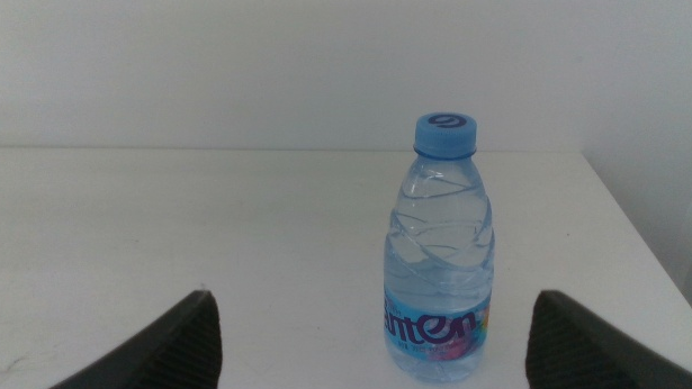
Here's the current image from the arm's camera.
viewer distance to the table at pixel (191, 217) ... 20 inches
viewer distance to pixel (222, 250) ... 18 inches
viewer distance to pixel (463, 12) ... 22 inches
viewer distance to pixel (323, 142) ... 26 inches
viewer distance to pixel (478, 43) ... 22 inches
viewer distance to pixel (131, 327) ... 14 inches
